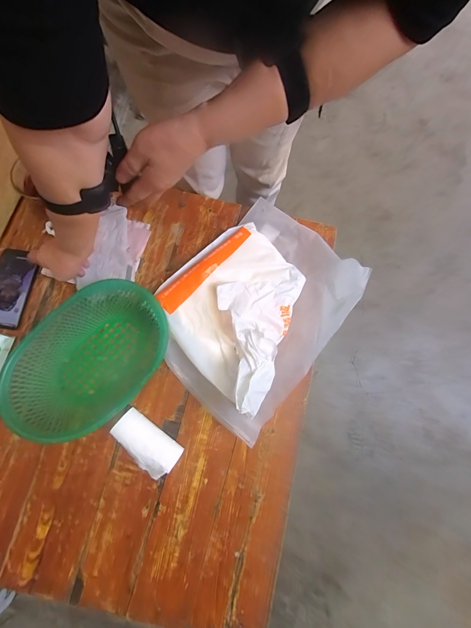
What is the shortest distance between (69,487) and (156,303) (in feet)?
1.192

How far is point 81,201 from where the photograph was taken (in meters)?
0.325

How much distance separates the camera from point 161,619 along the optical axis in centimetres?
47.3

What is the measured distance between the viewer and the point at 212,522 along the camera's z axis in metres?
0.504

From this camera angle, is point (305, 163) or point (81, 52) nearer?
point (81, 52)

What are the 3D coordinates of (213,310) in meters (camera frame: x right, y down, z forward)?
(-0.042, -0.006, 0.527)

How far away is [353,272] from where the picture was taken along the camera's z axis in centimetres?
54.6

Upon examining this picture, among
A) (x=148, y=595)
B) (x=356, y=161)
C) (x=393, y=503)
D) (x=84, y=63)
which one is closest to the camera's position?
(x=148, y=595)

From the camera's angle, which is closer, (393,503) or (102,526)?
(102,526)

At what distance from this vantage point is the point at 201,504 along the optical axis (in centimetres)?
50.9

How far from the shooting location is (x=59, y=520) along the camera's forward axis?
49.4 centimetres

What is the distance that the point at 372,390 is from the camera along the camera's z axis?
3.196ft

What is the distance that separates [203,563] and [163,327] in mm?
415

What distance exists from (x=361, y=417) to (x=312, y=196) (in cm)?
82.4

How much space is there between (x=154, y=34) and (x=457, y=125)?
1.354m

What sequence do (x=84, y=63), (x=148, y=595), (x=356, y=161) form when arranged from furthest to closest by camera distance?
(x=356, y=161) → (x=84, y=63) → (x=148, y=595)

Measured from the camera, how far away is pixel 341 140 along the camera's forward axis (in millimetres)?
1084

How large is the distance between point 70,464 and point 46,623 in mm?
686

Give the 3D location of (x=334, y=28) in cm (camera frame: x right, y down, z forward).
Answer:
(8.2, -23.8, 23.6)

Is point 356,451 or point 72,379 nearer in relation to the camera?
point 72,379

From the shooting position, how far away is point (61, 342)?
0.538m

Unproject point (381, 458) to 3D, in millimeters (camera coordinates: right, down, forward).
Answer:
(498, 493, 966)

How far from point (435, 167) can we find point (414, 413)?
37.87 inches
